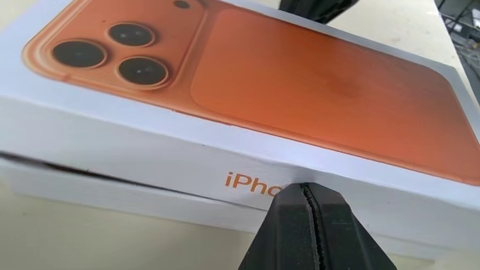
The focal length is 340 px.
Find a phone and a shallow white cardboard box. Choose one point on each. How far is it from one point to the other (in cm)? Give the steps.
Phone: pixel (140, 39), depth ≈ 11.0 cm
Shallow white cardboard box: pixel (55, 122), depth ≈ 8.7 cm
Difference across the image ≈ 3.3 cm
Depth difference = 11.0 − 8.7 = 2.3 cm
Total distance = √(difference across the image² + depth difference²) = √(3.3² + 2.3²) = 4.0 cm
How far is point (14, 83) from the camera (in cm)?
8.5
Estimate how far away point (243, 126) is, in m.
0.096
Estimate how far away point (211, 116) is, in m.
0.095
